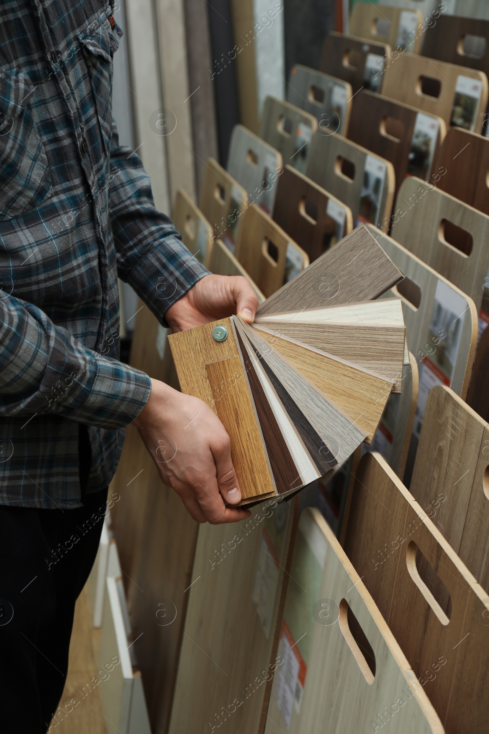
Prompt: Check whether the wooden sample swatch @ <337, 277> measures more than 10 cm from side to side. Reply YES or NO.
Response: NO

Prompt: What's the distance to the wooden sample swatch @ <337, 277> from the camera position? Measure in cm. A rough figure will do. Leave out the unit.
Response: 101

